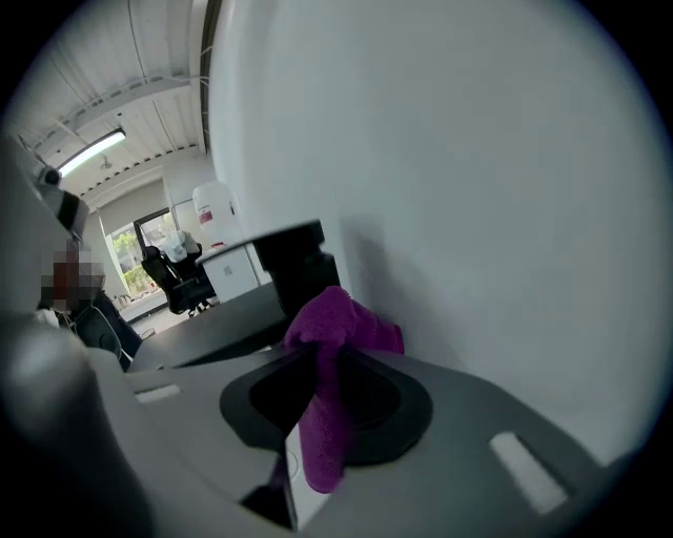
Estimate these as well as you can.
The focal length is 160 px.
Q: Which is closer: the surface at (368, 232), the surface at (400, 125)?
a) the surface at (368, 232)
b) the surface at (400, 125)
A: b) the surface at (400, 125)
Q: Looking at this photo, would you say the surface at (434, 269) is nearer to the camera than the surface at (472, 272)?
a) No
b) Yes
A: a) No
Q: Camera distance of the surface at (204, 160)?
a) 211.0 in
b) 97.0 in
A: b) 97.0 in
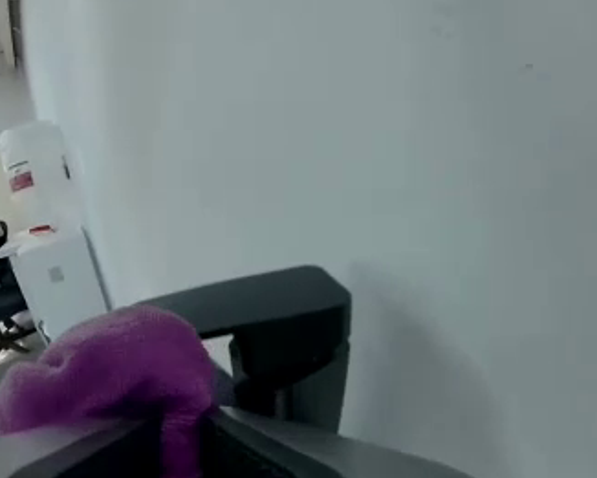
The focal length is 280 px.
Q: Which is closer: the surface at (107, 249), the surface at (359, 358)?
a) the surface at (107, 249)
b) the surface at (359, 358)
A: b) the surface at (359, 358)
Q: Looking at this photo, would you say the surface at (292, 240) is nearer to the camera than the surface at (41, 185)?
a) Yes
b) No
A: a) Yes
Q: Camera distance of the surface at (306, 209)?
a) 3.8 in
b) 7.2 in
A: b) 7.2 in
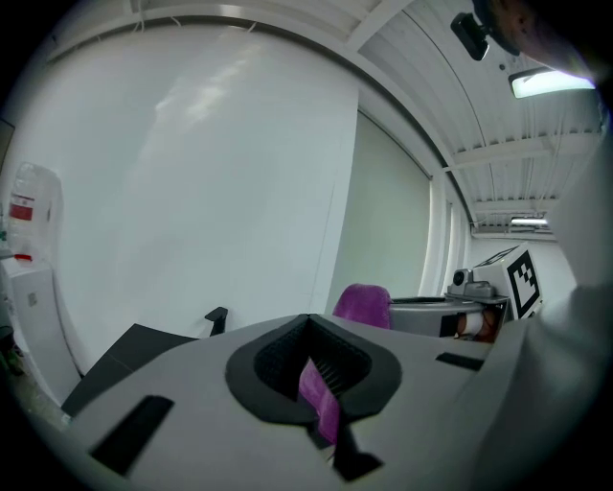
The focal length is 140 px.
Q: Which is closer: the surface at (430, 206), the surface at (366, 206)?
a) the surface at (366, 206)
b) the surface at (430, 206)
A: a) the surface at (366, 206)
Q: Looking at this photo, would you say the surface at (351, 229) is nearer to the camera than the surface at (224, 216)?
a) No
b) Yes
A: a) No
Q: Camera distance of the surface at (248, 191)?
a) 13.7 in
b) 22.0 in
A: b) 22.0 in
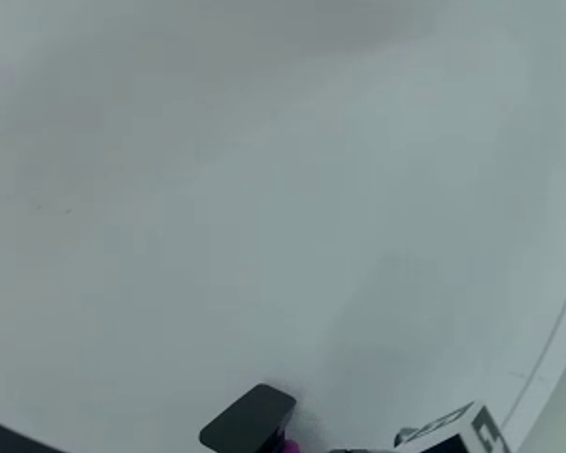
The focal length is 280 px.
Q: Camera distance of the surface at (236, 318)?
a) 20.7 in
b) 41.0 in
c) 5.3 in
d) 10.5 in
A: d) 10.5 in
